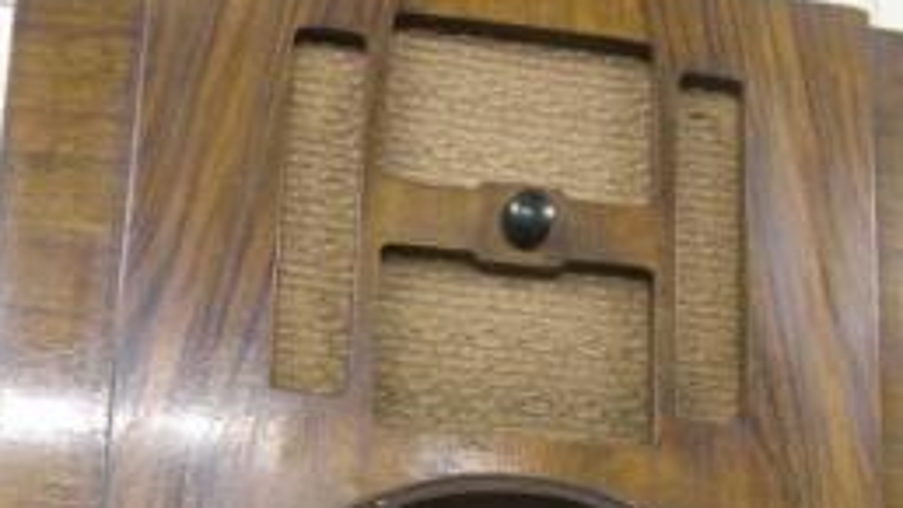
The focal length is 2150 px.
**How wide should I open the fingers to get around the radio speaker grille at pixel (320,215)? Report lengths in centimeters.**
Approximately 2.9 cm.

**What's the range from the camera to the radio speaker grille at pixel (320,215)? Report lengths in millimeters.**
Approximately 845 mm.

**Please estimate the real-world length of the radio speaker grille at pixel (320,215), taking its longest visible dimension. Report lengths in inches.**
Approximately 5.4 in.

